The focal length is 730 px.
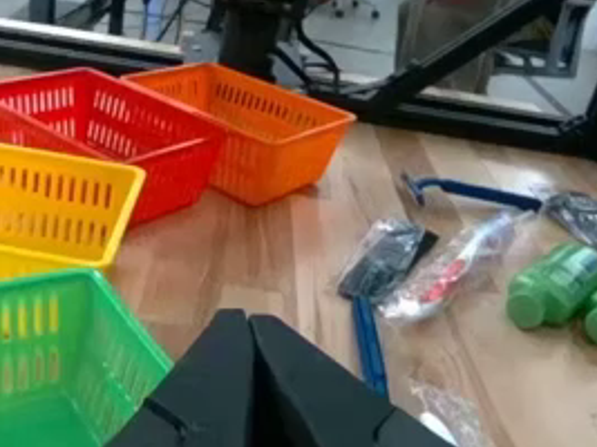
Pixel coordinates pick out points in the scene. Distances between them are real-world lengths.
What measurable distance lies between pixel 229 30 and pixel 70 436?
1.640 ft

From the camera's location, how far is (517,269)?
0.581 m

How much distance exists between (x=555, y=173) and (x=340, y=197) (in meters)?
0.288

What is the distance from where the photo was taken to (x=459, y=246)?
1.929 ft

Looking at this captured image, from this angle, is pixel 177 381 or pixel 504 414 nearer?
pixel 177 381

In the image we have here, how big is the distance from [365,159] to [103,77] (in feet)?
0.876

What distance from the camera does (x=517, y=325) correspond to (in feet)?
1.651

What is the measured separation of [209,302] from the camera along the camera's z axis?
0.447 m

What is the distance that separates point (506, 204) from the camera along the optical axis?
2.291 feet

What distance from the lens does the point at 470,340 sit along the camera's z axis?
0.475 metres

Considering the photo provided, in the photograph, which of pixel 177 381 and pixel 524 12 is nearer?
pixel 177 381

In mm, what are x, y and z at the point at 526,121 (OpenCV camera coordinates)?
(253, -115, 877)

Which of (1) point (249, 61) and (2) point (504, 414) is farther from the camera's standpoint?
(1) point (249, 61)

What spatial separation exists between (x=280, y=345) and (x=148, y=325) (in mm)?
336

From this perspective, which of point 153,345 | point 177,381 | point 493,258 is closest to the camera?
point 177,381

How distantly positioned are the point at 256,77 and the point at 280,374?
68.8cm

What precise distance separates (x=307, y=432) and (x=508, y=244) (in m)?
0.574

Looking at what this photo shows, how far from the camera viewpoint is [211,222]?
1.791 feet

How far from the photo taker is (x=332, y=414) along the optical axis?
7.4 centimetres

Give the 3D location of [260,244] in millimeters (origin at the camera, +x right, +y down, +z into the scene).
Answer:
(-29, 16, 531)

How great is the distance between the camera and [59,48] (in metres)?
0.840

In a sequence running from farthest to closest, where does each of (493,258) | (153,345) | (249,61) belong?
(249,61) → (493,258) → (153,345)

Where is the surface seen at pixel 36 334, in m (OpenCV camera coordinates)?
(-0.121, 0.051, 0.321)
